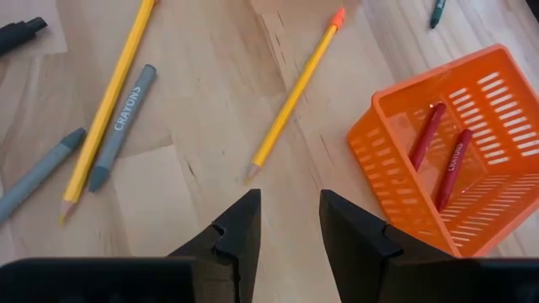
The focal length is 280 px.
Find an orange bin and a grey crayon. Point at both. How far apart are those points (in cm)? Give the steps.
Orange bin: at (480, 84), depth ≈ 23.6 cm
Grey crayon: at (122, 123), depth ≈ 16.9 cm
Difference in the image plane ≈ 27.8 cm
Depth difference = 23.6 - 16.9 = 6.7 cm
Straight-line distance = √(difference in the image plane² + depth difference²) = √(27.8² + 6.7²) = 28.6 cm
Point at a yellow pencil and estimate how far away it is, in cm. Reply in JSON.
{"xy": [338, 20], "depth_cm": 24.1}
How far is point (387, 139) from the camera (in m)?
0.167
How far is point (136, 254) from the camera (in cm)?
15.6
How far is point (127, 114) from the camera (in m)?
0.171
